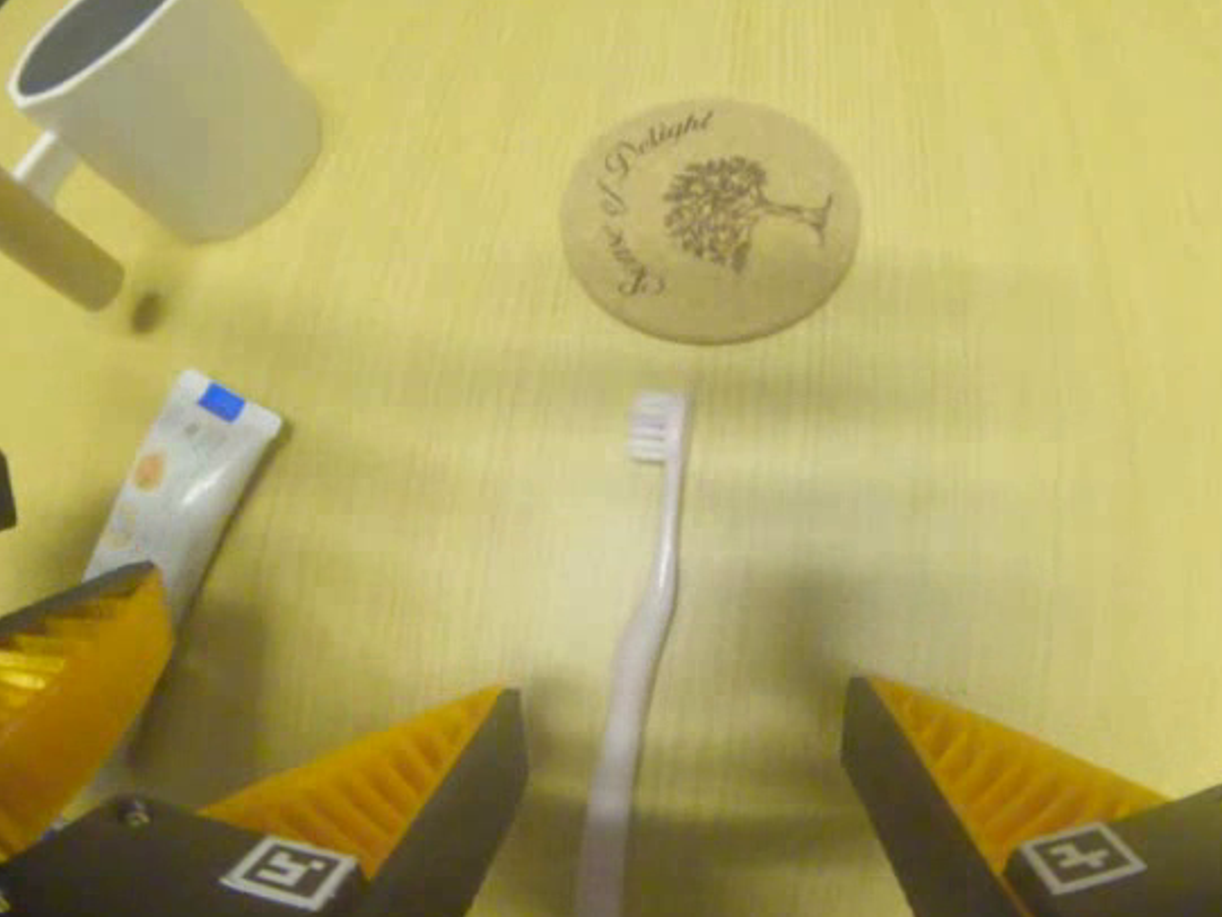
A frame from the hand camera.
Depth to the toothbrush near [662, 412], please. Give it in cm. 20.3 cm
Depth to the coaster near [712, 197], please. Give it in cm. 22.2 cm
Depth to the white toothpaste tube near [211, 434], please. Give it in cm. 18.7 cm
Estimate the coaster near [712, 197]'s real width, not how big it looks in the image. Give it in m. 0.094 m
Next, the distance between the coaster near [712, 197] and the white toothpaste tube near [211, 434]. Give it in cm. 17.8 cm
